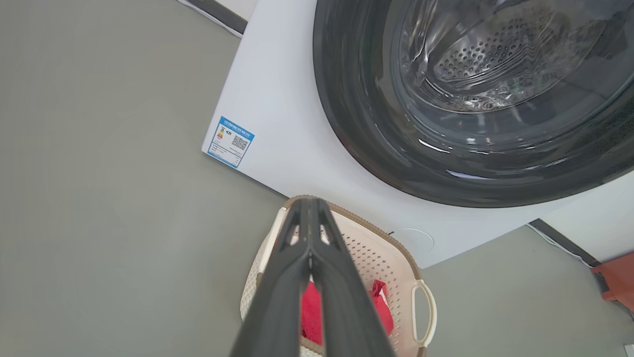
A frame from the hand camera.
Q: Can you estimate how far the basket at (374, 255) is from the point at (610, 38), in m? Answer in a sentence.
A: The point at (610, 38) and the basket at (374, 255) are 0.503 m apart.
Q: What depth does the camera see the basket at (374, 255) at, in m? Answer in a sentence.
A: In camera coordinates, the basket at (374, 255) has a depth of 0.614 m.
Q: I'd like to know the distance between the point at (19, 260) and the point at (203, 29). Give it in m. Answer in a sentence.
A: In the real scene, the point at (19, 260) and the point at (203, 29) are separated by 0.756 m, point to point.
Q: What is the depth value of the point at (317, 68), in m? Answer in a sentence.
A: The range from the camera to the point at (317, 68) is 0.396 m.
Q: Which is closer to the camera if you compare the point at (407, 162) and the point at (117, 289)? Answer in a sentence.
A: Between the point at (407, 162) and the point at (117, 289), the one that comes first in depth is the point at (117, 289).
